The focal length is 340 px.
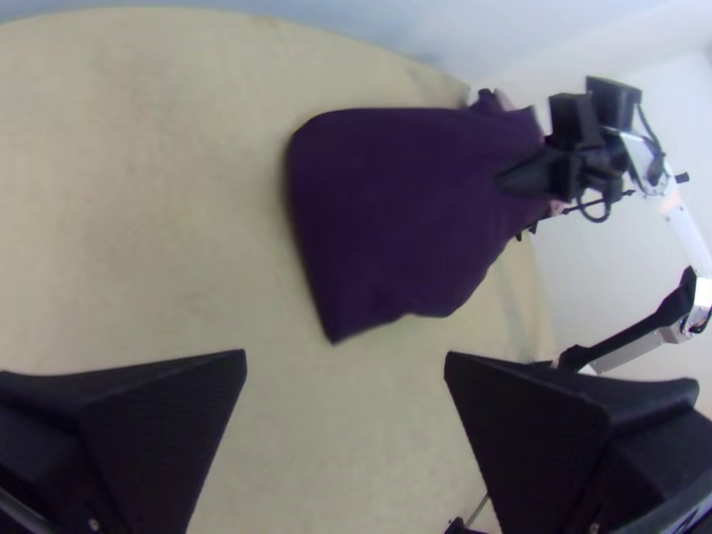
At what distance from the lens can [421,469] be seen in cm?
35.3

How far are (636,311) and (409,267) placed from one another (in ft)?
6.039

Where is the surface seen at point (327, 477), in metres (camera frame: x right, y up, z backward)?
(-0.024, -0.191, -0.268)

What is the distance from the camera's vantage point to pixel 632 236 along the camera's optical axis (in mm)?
1266

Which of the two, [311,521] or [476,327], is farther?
[476,327]

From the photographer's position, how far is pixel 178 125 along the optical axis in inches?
9.56

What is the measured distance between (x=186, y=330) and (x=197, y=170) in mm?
128

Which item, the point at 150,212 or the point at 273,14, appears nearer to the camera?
the point at 150,212

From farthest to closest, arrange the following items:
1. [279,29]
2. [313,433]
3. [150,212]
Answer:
[279,29]
[313,433]
[150,212]

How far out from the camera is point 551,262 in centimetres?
161.7

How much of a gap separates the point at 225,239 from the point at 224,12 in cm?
28.4

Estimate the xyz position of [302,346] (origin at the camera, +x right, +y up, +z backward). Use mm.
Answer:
(-46, -68, -284)

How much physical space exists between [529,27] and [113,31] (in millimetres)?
903

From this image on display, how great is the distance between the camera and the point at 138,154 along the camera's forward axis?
21.6 cm

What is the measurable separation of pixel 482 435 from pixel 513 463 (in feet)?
0.051

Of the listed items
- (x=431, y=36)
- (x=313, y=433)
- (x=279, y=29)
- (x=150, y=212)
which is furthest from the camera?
(x=431, y=36)

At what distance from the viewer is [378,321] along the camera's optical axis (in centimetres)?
32.7

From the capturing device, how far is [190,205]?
240 millimetres

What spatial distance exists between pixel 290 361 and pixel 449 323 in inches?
9.81

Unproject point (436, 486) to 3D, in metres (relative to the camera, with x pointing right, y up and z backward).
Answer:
(0.106, -0.280, -0.364)

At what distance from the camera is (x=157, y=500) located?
0.169ft

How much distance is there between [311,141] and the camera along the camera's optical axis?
0.316 meters

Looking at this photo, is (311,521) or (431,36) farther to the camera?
(431,36)
